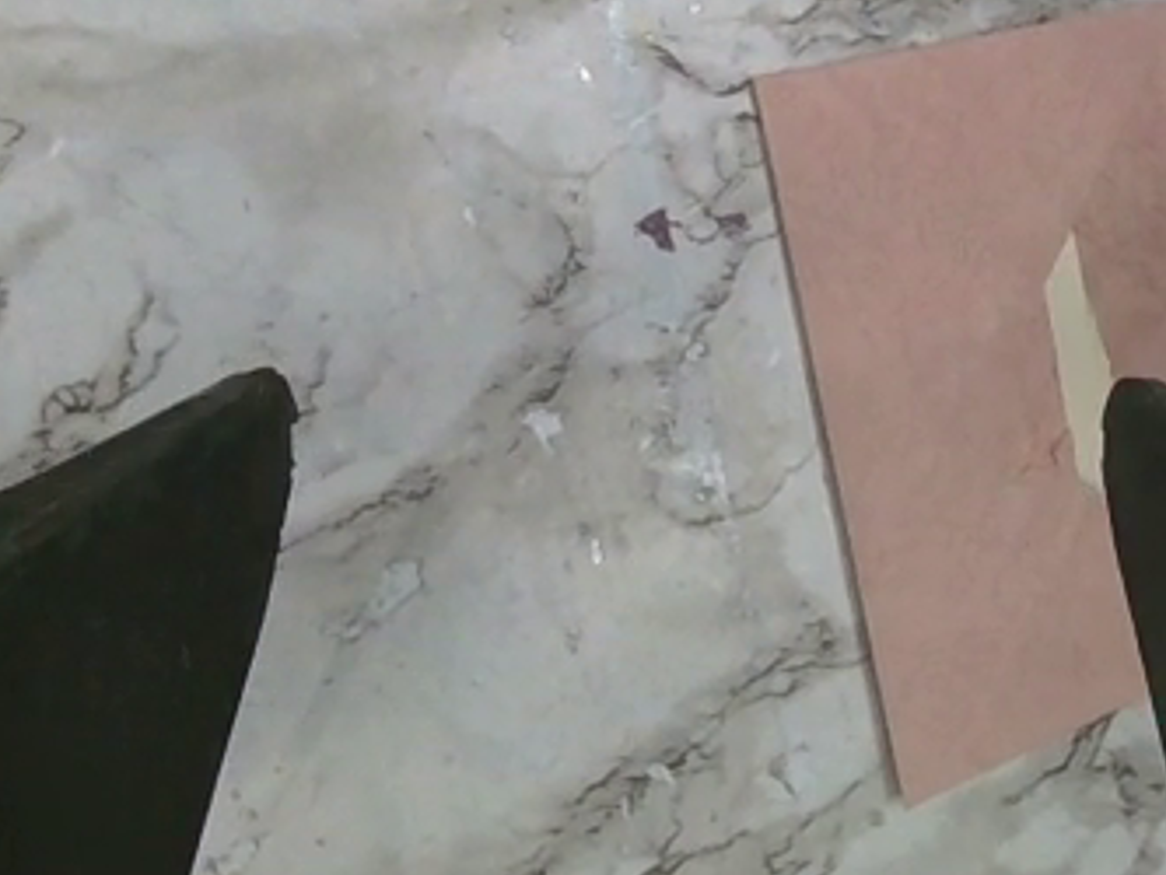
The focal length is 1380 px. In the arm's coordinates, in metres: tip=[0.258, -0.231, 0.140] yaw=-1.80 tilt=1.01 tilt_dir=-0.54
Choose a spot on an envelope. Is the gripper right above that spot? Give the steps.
Envelope: at (992, 432)
Where the gripper would land: (436, 372)
Offset right in the image ≈ 0.126 m
Offset up in the image ≈ -0.016 m
Image right, in the arm's axes = (cos(yaw), sin(yaw)) = (cos(-1.80), sin(-1.80)) = (-0.227, -0.974)
Image up, in the arm's axes = (-sin(yaw), cos(yaw)) = (0.974, -0.227)
Move = offset right × image right + offset up × image up = 0.126 × (-0.227, -0.974) + (-0.016) × (0.974, -0.227) = (-0.044, -0.119) m
New position = tip + move = (0.258, -0.231) + (-0.044, -0.119) = (0.214, -0.350) m
Length of the move = √((-0.044)² + (-0.119)²) = 0.127 m
Lined up (within 0.02 m)? 0.127 ≥ 0.02, so no
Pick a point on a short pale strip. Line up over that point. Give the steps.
Short pale strip: at (1076, 362)
Where the gripper would land: (436, 372)
Offset right in the image ≈ 0.150 m
Offset up in the image ≈ 0.000 m
Image right, in the arm's axes = (cos(yaw), sin(yaw)) = (cos(-1.80), sin(-1.80)) = (-0.227, -0.974)
Image up, in the arm's axes = (-sin(yaw), cos(yaw)) = (0.974, -0.227)
Move = offset right × image right + offset up × image up = 0.150 × (-0.227, -0.974) + 0.000 × (0.974, -0.227) = (-0.034, -0.146) m
New position = tip + move = (0.258, -0.231) + (-0.034, -0.146) = (0.224, -0.377) m
Length of the move = √((-0.034)² + (-0.146)²) = 0.150 m
Lined up to begin with (within 0.02 m)? 0.150 ≥ 0.02, so no
